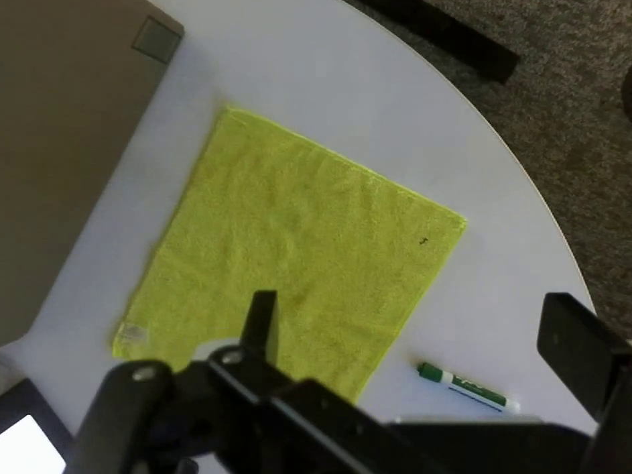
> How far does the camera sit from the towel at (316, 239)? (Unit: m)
Estimated at 0.585 m.
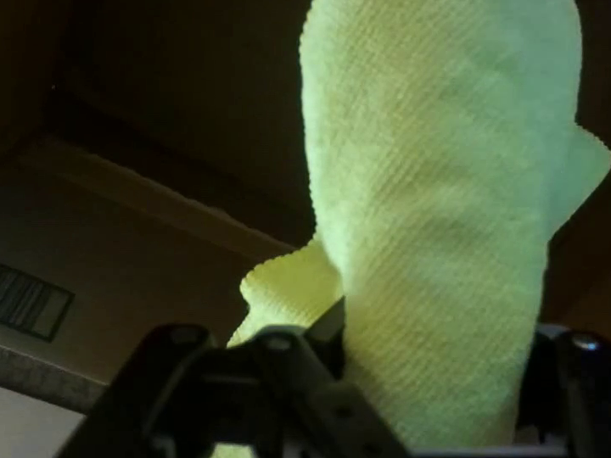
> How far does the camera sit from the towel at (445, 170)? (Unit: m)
Estimated at 0.139 m.
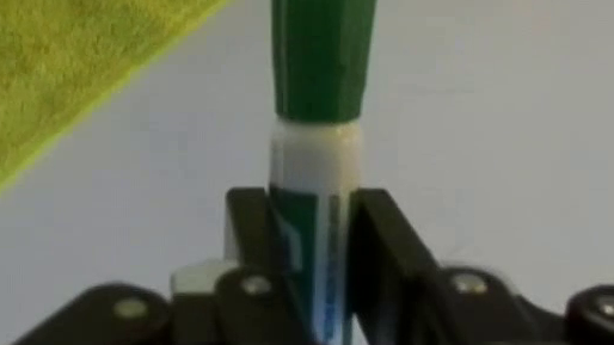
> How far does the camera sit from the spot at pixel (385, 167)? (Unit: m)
Estimated at 0.348 m.
